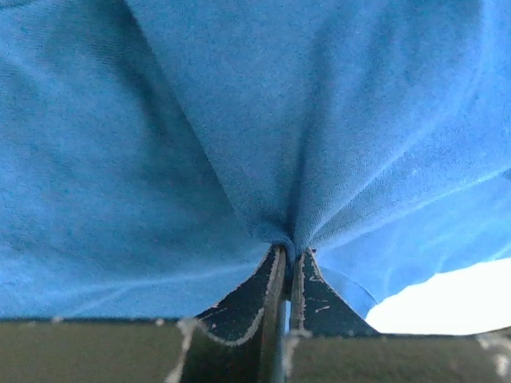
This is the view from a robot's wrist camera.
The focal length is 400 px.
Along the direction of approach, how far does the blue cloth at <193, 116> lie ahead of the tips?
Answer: 2.0 centimeters.
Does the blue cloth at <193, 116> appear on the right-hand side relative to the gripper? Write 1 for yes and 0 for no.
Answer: 0
